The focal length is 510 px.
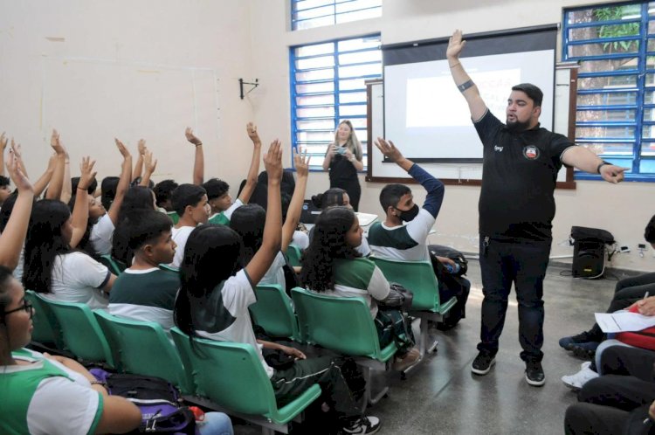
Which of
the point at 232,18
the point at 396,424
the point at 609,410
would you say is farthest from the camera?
the point at 232,18

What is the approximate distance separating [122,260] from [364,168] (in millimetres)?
4119

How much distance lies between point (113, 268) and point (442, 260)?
1991 mm

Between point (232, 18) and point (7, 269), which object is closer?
point (7, 269)

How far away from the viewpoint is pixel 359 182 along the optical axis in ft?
21.1

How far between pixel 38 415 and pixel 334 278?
1347 millimetres

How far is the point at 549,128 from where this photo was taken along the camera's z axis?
5066 mm

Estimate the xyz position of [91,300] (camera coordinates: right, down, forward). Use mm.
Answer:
(-1077, 380, 2312)

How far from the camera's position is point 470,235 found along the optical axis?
575 centimetres

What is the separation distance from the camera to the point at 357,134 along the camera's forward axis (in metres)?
6.59

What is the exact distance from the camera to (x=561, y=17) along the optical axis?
495 centimetres

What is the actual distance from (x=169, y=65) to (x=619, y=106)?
16.1 ft

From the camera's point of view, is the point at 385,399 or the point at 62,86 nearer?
the point at 385,399

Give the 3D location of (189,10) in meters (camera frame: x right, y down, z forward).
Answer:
(-1.69, -2.55, 6.24)

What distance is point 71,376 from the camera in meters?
1.33

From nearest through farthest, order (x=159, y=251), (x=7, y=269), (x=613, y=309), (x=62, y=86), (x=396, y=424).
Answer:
(x=7, y=269) → (x=159, y=251) → (x=396, y=424) → (x=613, y=309) → (x=62, y=86)

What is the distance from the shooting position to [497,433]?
7.49ft

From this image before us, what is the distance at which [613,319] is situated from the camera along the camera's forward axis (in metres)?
2.45

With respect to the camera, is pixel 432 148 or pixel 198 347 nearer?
pixel 198 347

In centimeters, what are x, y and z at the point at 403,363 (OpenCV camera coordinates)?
(38, 74, 255)

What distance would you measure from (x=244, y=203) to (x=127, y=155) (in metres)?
0.97

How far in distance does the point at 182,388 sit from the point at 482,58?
4.71 metres

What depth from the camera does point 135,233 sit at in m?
1.97
